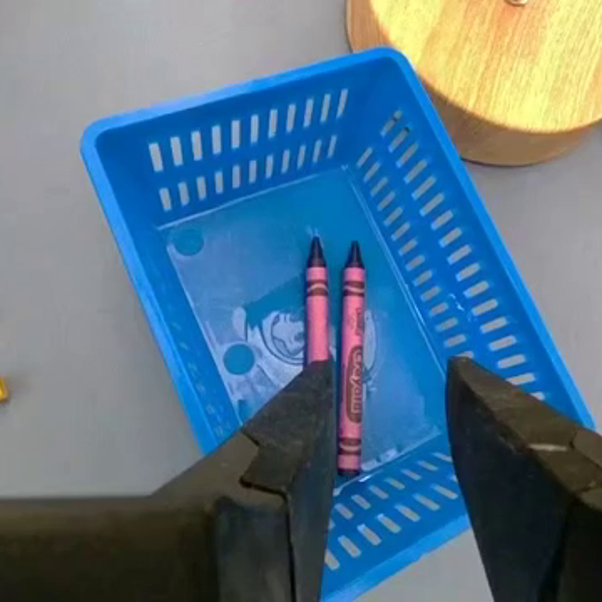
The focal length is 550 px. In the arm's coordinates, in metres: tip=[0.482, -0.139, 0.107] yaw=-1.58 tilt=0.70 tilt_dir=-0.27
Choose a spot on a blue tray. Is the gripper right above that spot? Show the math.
Blue tray: pixel (137, 151)
Spot straight below the gripper: (303, 430)
Error right in the picture ≈ -0.063 m
Error up in the picture ≈ 0.081 m
Picture right, in the arm's axes = (cos(yaw), sin(yaw)) = (cos(-1.58), sin(-1.58)) = (-0.009, -1.000)
Picture up, in the arm's axes = (-sin(yaw), cos(yaw)) = (1.000, -0.009)
Move = error right * picture right + error up * picture up = -0.063 * (-0.009, -1.000) + 0.081 * (1.000, -0.009) = (0.082, 0.062) m
New position = tip + move = (0.482, -0.139) + (0.082, 0.062) = (0.564, -0.077) m
Distance to move = sqrt(0.082^2 + 0.062^2) = 0.103 m
Lined up (within 0.02 m)? 0.103 >= 0.02, so no
